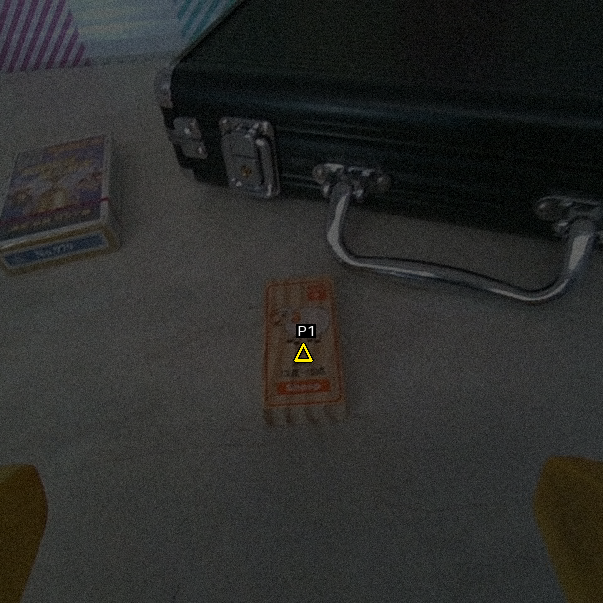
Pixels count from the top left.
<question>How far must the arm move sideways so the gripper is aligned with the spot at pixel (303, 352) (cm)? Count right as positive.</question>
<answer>+0.6</answer>
